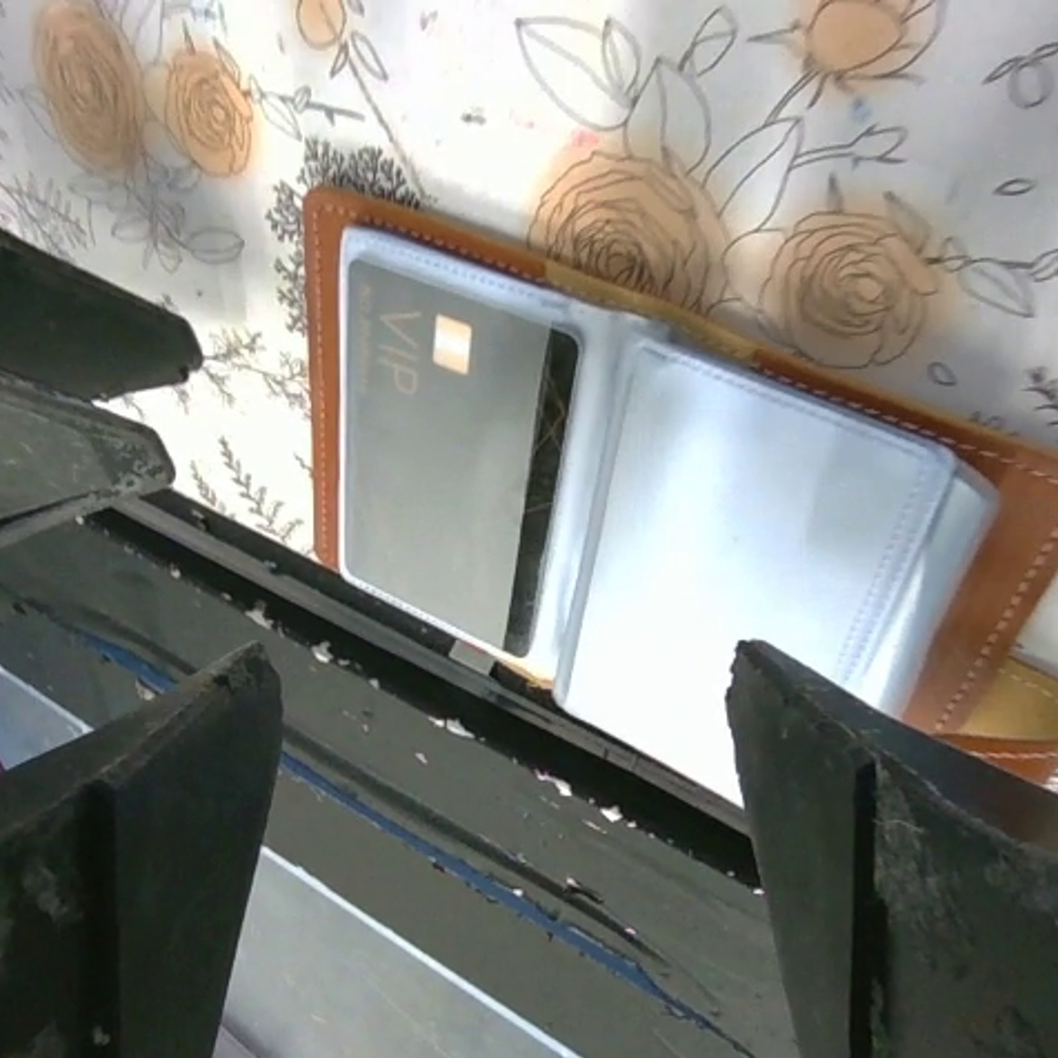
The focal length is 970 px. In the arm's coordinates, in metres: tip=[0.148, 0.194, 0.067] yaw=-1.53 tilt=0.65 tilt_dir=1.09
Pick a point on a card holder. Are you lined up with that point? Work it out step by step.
Card holder: pixel (621, 494)
Spot straight below the gripper: (658, 514)
Error right in the picture ≈ -0.008 m
Error up in the picture ≈ 0.002 m
Picture right, in the arm's axes = (cos(yaw), sin(yaw)) = (cos(-1.53), sin(-1.53)) = (0.041, -0.999)
Picture up, in the arm's axes = (-sin(yaw), cos(yaw)) = (0.999, 0.041)
Move = error right × picture right + error up × picture up = -0.008 × (0.041, -0.999) + 0.002 × (0.999, 0.041) = (0.002, 0.008) m
Target = tip + move = (0.148, 0.194) + (0.002, 0.008) = (0.150, 0.202) m
Distance to move = √(0.002² + 0.008²) = 0.008 m
Lined up (within 0.02 m)? 0.008 < 0.02, so yes
